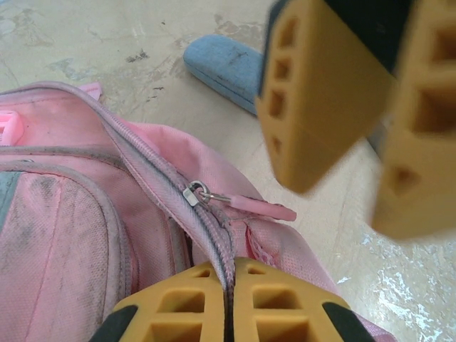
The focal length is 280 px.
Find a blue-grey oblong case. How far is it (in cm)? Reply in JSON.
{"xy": [221, 68], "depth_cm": 30.2}
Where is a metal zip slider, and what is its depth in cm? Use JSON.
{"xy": [192, 194], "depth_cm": 9.4}
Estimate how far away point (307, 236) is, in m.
0.220
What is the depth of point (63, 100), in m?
0.177
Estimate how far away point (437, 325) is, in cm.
18.5
